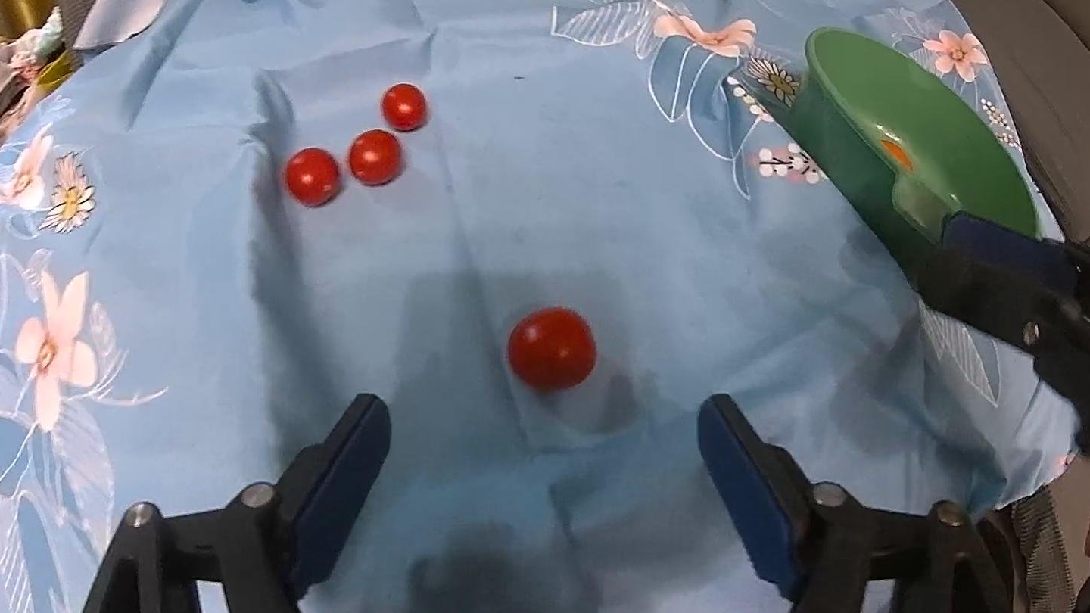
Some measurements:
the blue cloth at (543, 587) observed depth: 4 inches
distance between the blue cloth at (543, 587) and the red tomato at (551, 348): 3 inches
